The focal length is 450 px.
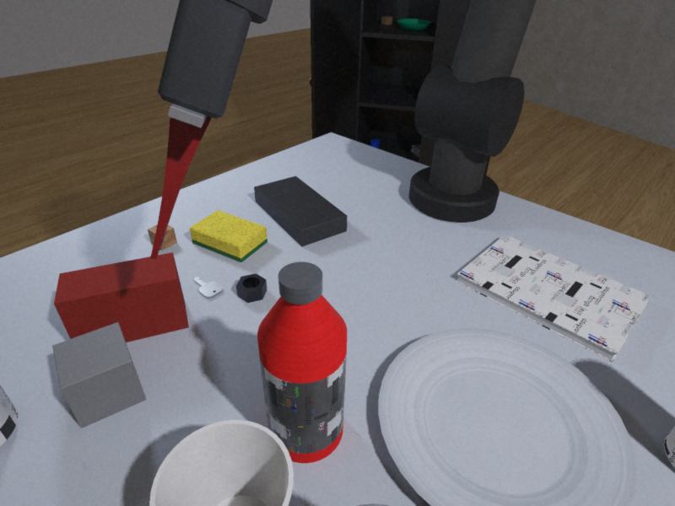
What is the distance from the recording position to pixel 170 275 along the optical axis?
0.464 m

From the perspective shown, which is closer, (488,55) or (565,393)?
(565,393)

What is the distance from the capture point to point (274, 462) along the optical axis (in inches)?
12.41

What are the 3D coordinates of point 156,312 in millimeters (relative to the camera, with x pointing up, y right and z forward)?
(-63, -192, 474)

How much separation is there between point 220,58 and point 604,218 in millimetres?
2210

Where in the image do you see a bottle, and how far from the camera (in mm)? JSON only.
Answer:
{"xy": [304, 365], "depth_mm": 304}

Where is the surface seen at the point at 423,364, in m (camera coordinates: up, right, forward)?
(-0.112, 0.086, 0.449)

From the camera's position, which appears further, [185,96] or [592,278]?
[592,278]

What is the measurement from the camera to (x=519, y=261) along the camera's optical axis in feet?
1.949

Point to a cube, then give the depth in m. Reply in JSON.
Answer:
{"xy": [97, 374], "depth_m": 0.378}

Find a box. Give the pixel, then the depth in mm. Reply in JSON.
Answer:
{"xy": [300, 210], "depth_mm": 660}

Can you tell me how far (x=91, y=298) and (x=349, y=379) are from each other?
0.266 m

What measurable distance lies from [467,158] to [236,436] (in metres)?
0.510

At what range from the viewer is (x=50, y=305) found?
0.526 metres

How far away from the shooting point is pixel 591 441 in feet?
1.265

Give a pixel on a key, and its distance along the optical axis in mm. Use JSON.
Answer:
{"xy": [208, 288], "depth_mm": 550}

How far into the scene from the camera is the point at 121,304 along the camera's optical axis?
0.453 metres

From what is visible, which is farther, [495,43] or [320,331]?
[495,43]

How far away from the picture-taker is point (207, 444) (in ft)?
1.041

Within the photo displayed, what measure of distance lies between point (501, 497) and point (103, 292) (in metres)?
0.401

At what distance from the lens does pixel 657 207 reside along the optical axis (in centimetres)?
213.0
